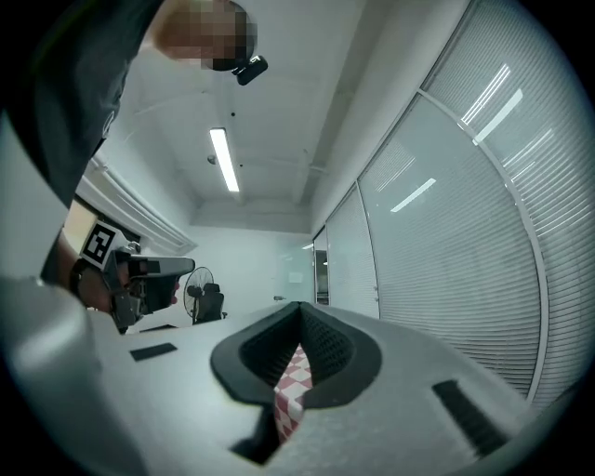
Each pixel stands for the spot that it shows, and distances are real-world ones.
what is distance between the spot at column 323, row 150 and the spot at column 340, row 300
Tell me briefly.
My estimate is 2.51 m.
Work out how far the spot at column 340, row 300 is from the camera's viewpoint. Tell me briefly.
About 1.71 m from the camera.
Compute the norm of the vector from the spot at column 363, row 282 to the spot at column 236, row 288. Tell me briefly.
I'd say 2.47 m.
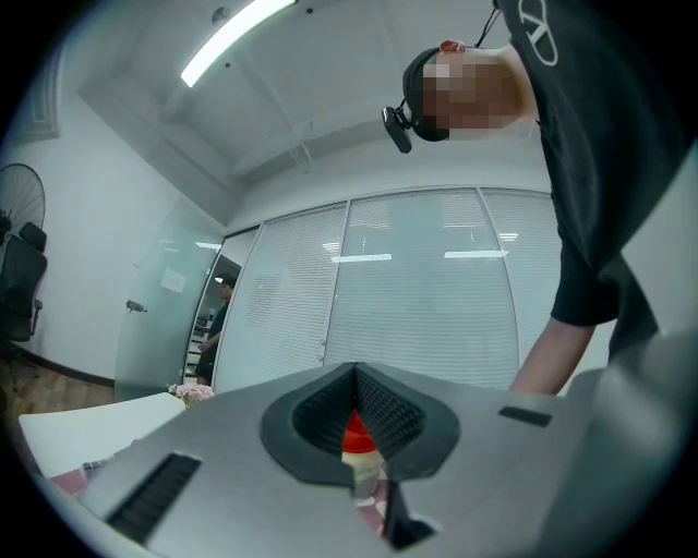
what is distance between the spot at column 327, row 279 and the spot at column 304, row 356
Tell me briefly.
My estimate is 0.54 m.
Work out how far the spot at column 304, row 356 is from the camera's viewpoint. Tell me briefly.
About 0.98 m from the camera.
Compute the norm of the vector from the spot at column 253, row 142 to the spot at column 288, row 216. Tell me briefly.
I'd say 1.49 m.
